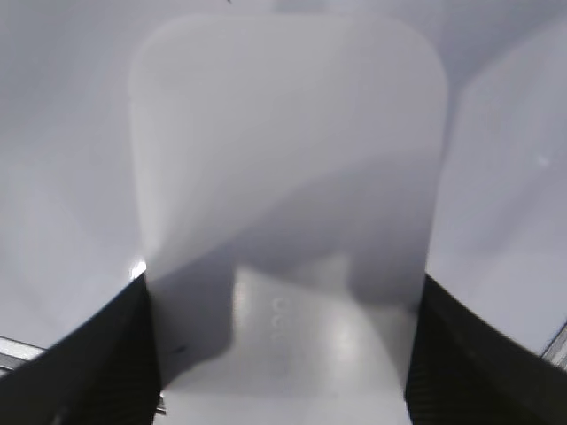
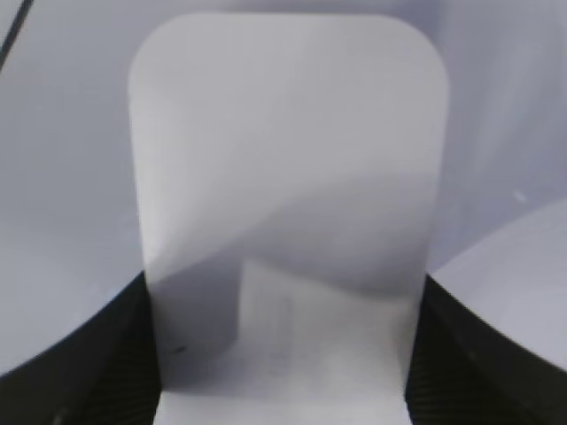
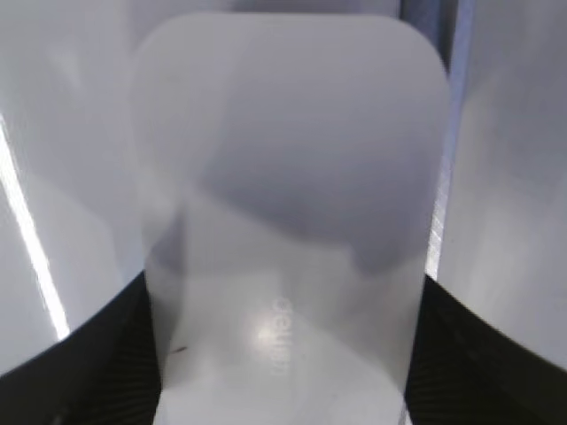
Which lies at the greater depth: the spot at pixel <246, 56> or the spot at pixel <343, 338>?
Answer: spot at pixel <343, 338>
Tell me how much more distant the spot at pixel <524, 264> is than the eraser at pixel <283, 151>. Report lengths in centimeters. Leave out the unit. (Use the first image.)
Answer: 11.8
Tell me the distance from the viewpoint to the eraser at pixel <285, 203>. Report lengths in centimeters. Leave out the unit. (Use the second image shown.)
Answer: 9.1
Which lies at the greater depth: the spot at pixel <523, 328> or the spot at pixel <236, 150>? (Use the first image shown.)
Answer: spot at pixel <523, 328>
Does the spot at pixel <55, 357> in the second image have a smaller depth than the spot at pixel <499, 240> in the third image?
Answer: Yep.
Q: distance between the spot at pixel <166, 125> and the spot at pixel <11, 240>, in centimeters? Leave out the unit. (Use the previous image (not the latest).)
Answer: 7.4
